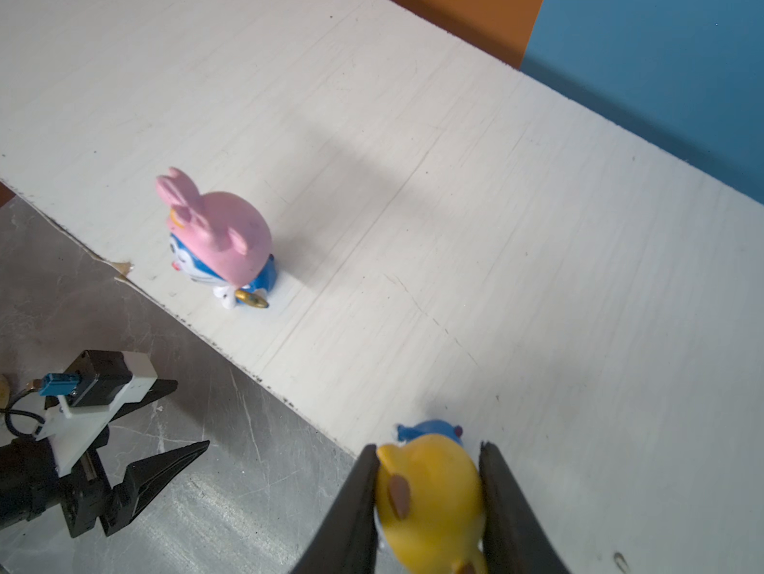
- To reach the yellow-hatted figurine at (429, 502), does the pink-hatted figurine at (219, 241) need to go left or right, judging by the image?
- Right.
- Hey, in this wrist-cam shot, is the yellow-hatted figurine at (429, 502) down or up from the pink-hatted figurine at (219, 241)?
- Down.
